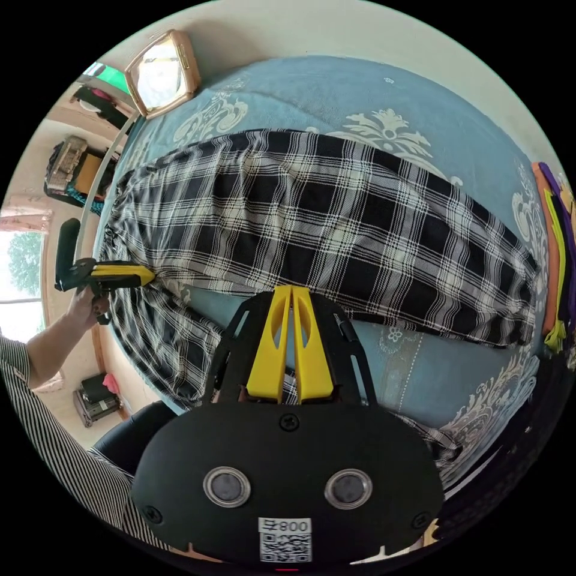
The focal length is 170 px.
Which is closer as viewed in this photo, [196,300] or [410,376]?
[410,376]

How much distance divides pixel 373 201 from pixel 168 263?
12.23 inches

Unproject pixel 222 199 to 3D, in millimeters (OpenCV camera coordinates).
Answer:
(-94, -131, 202)

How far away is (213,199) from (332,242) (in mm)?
180

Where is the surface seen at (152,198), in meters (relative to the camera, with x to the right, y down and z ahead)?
(-0.289, -0.199, 0.245)

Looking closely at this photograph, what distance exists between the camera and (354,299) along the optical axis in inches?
6.69

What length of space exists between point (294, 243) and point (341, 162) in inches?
4.65

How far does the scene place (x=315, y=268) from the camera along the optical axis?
0.587 feet

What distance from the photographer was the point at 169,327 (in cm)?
23.8

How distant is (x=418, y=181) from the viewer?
0.462 ft

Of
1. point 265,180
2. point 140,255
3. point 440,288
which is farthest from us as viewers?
point 140,255

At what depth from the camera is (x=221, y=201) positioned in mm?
202

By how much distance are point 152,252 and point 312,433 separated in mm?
353

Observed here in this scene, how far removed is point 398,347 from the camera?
160 mm

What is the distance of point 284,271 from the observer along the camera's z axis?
18.8cm

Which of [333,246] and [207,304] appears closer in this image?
[333,246]

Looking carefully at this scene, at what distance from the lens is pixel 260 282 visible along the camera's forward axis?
0.198m

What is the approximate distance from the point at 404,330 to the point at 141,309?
0.440 m

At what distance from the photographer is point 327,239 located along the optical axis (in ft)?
0.566

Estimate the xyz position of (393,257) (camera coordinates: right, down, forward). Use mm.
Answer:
(110, -39, 156)

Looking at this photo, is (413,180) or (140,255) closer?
(413,180)

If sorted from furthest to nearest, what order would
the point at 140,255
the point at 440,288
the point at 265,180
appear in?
1. the point at 140,255
2. the point at 265,180
3. the point at 440,288

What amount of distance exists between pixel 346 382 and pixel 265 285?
152mm
